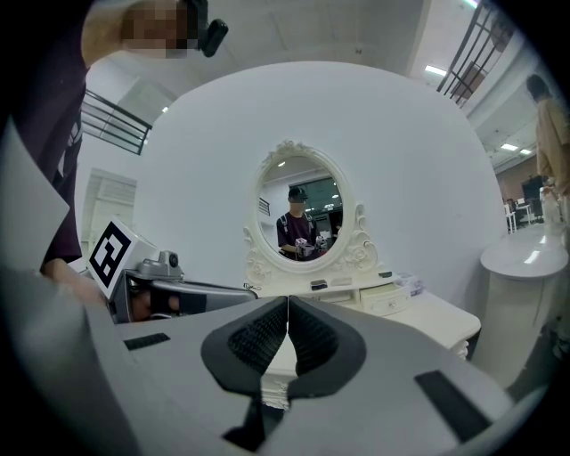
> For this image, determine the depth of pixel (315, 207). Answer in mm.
690 millimetres.
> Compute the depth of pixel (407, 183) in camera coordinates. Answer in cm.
Approximately 55.5 centimetres.
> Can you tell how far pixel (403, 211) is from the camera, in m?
The depth is 0.559 metres.
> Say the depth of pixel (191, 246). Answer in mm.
Roughly 840 millimetres from the viewpoint.
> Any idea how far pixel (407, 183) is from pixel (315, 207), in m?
Estimated: 0.521 metres.
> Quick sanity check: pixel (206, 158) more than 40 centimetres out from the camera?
yes
